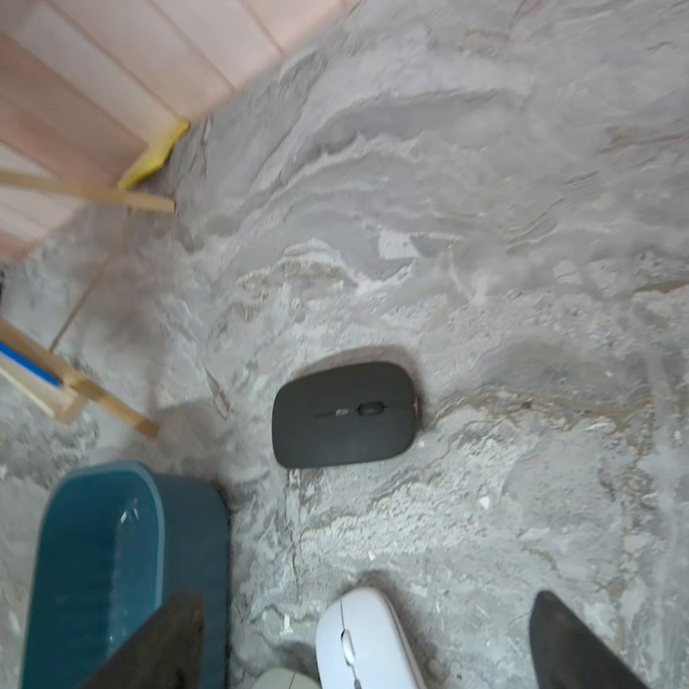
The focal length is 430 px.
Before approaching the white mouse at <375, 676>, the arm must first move 0.3 cm right and 15.1 cm down.
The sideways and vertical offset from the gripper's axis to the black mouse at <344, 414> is 1.7 cm left and 6.2 cm down.
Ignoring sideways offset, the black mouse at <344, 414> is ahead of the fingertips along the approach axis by 17.3 cm.
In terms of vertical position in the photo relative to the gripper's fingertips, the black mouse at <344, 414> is further up.
